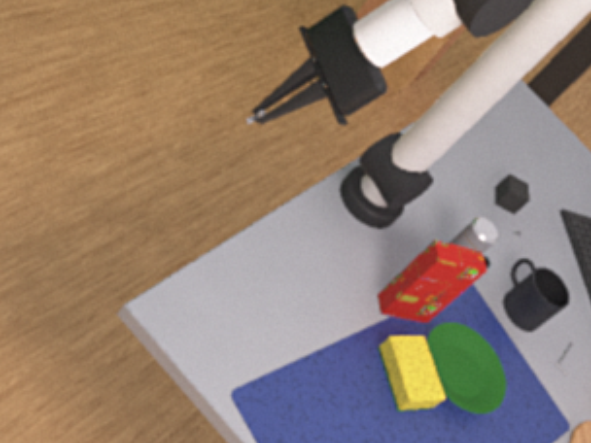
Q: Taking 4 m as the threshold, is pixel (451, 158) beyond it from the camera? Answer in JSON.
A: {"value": false}
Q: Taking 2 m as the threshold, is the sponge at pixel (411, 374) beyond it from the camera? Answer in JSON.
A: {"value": false}
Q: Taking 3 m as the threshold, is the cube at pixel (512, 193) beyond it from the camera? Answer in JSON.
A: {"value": false}
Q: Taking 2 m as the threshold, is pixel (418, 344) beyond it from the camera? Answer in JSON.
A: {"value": false}
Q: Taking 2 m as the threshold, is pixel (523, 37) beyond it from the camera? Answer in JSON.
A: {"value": false}
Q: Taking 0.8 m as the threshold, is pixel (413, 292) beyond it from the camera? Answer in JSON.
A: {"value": true}
